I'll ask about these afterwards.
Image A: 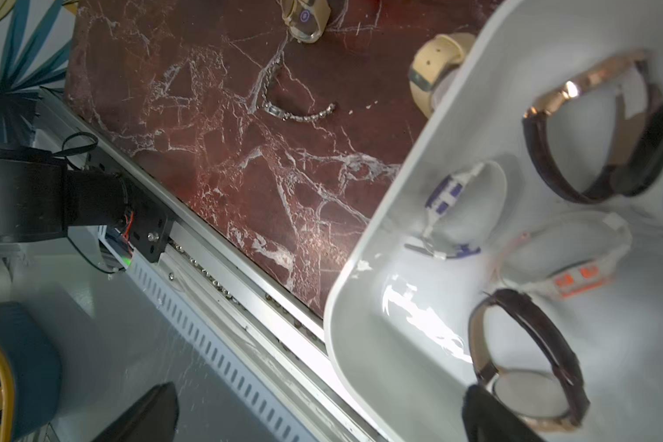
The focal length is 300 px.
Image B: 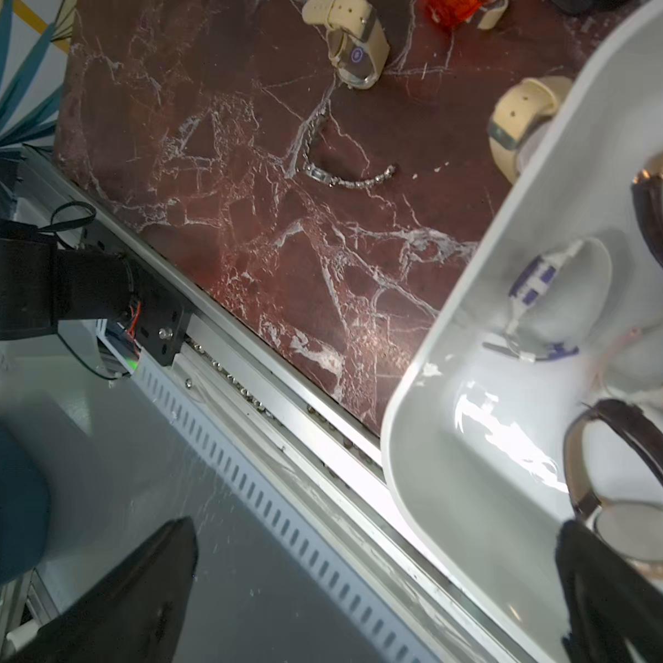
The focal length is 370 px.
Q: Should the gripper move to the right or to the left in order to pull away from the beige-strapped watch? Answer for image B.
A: left
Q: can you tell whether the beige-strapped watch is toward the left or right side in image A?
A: right
